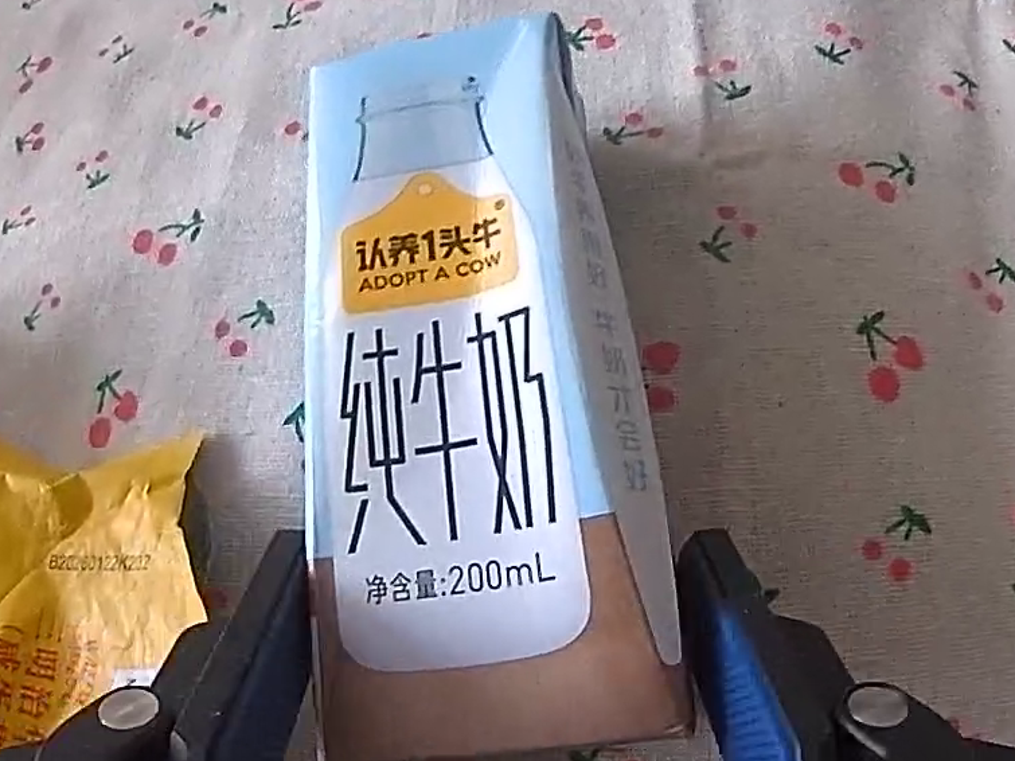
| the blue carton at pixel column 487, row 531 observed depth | 10.2 centimetres. |
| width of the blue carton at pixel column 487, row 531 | 4.7 centimetres. |
